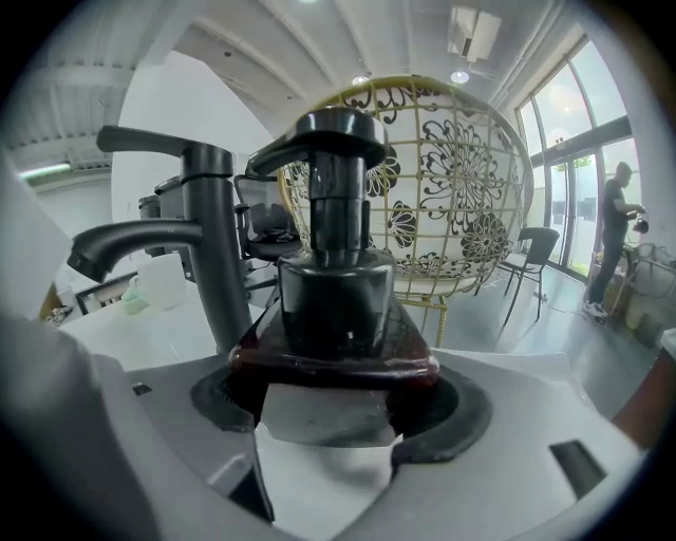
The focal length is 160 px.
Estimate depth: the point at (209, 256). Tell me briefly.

The estimated depth of the point at (209, 256) from the camera is 9.8 cm.

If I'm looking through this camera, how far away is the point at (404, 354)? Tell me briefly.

The point at (404, 354) is at a depth of 7.0 cm.

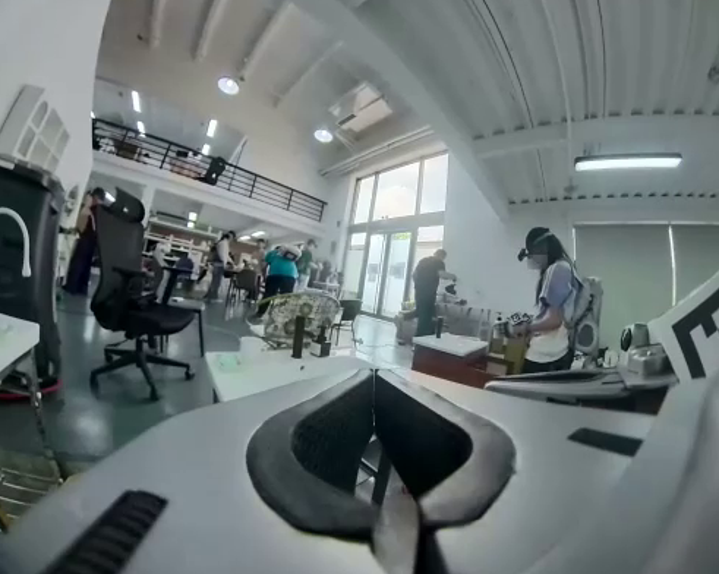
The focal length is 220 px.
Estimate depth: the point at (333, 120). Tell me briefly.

The estimated depth of the point at (333, 120) from the camera is 512.8 cm.

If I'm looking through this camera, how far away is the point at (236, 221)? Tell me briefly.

The point at (236, 221) is at a depth of 543.2 cm.

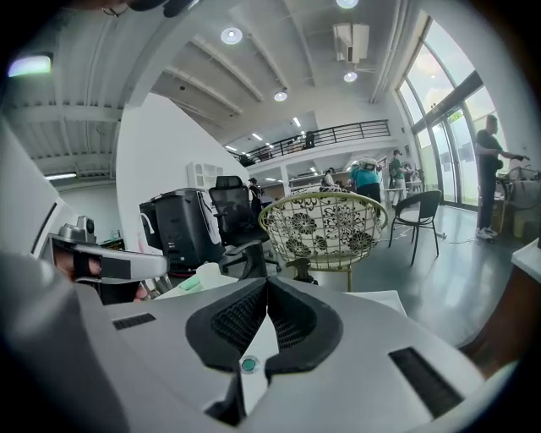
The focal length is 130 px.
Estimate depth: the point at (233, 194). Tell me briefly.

The estimated depth of the point at (233, 194) from the camera is 150.7 cm.

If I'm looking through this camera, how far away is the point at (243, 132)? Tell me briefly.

The point at (243, 132) is at a depth of 557.7 cm.

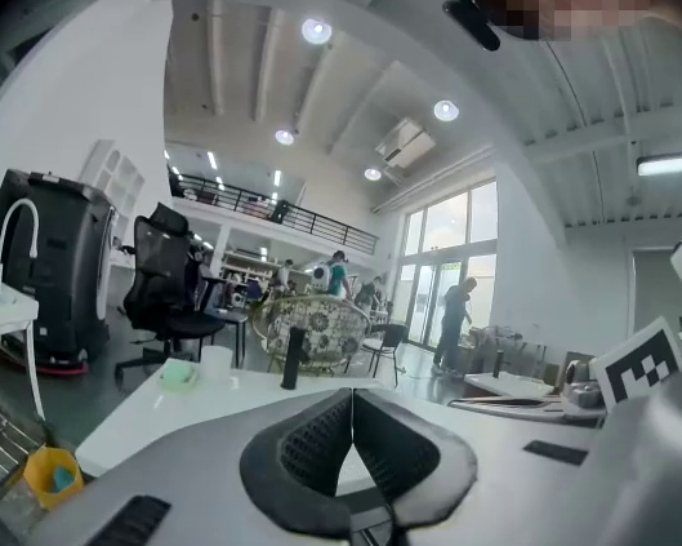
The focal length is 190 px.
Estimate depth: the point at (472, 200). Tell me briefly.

The estimated depth of the point at (472, 200) from the camera is 417.9 cm.

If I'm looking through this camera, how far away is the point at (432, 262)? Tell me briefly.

The point at (432, 262) is at a depth of 485.6 cm.

